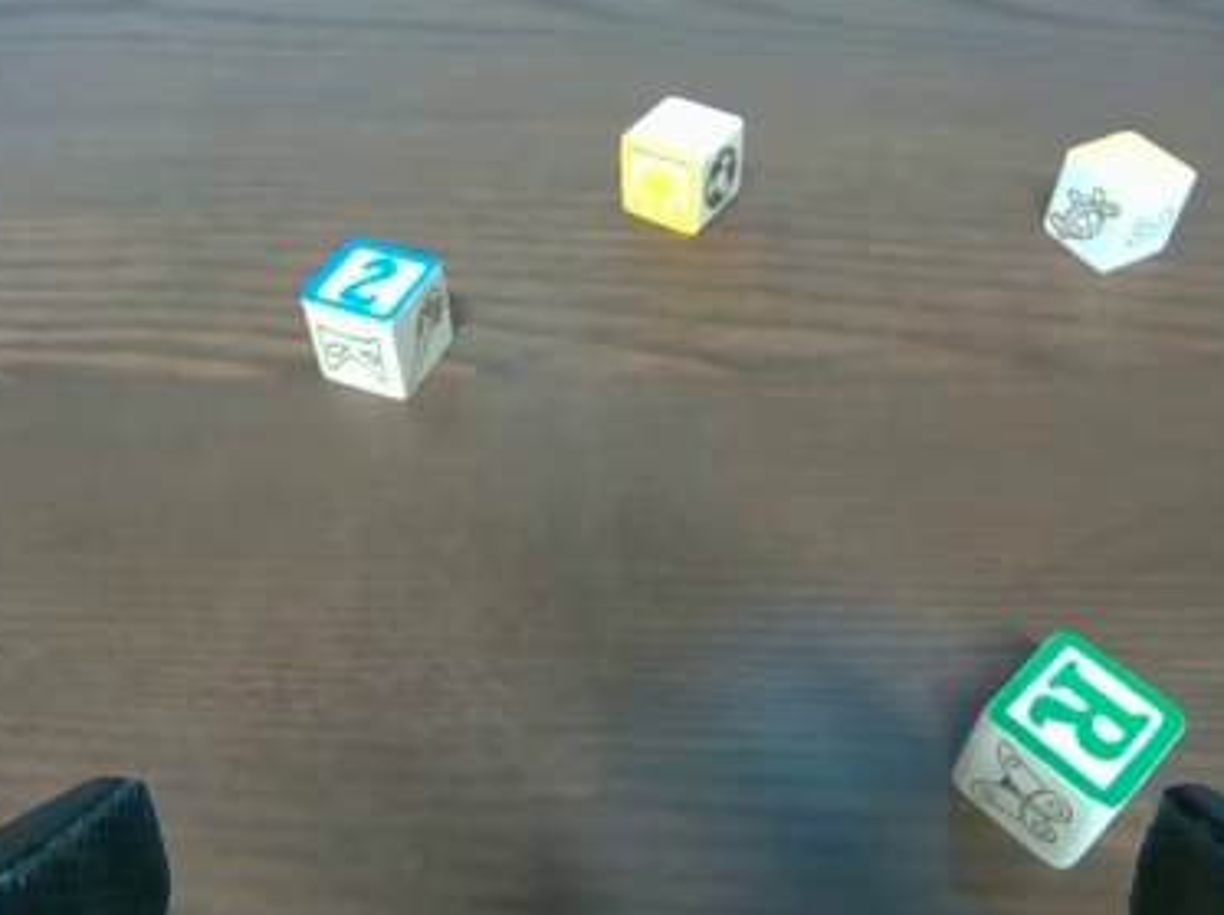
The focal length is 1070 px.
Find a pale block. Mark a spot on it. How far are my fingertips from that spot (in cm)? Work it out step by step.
Where the fingertips would meet: pixel (631, 841), depth ~ 9.5 cm
Pale block: pixel (375, 296), depth ~ 28.7 cm
Ahead = object depth - fingertip depth = 28.7 - 9.5 = 19.2 cm
Right of the fingertips ~ -7.1 cm
Down from the fingertips ~ -7.9 cm
Straight-line distance = sqrt(ahead**2 + right**2 + down**2) = sqrt(19.2**2 + (-7.1)**2 + (-7.9)**2) = 21.9 cm
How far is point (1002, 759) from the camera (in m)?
0.21
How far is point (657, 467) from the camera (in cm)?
29.0
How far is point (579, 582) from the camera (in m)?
0.27
